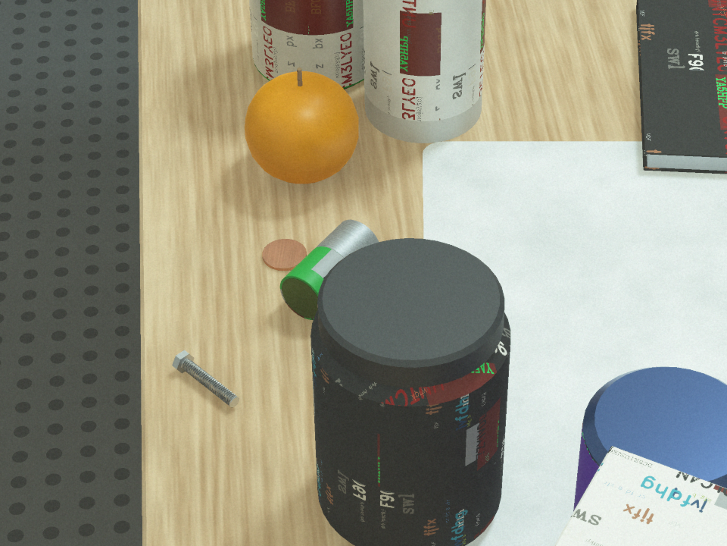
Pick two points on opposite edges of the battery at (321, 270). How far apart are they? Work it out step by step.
True size: about 5.5 cm
Endpoints: (290, 308), (361, 223)
Size in pixels = sqrt((361 - 290)^2 + (308 - 223)^2) = 111 px
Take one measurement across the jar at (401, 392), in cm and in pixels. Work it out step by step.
True size: about 7.8 cm
Endpoints: (313, 392), (507, 392)
Size in pixels = 507 - 313 = 194 px
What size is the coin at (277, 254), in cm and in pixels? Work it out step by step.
True size: about 2.2 cm
Endpoints: (262, 254), (306, 254)
Size in pixels = 306 - 262 = 44 px
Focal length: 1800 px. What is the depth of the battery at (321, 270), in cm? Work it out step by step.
Distance = focal length * true size / size in pixels = 1800 * 5.5 / 111 = 89.2 cm
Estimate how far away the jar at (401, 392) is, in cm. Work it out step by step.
Distance = focal length * true size / size in pixels = 1800 * 7.8 / 194 = 72.4 cm
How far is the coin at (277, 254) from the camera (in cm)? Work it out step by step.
Distance = focal length * true size / size in pixels = 1800 * 2.2 / 44 = 90.0 cm
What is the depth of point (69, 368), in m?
2.172
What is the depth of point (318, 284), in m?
0.860
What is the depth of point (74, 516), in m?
2.003
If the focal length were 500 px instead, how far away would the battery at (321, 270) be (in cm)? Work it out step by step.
Distance = focal length * true size / size in pixels = 500 * 5.5 / 111 = 24.8 cm
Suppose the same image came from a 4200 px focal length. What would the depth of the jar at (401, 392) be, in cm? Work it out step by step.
Distance = focal length * true size / size in pixels = 4200 * 7.8 / 194 = 168.9 cm
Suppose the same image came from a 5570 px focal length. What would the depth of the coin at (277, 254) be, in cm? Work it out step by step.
Distance = focal length * true size / size in pixels = 5570 * 2.2 / 44 = 278.5 cm
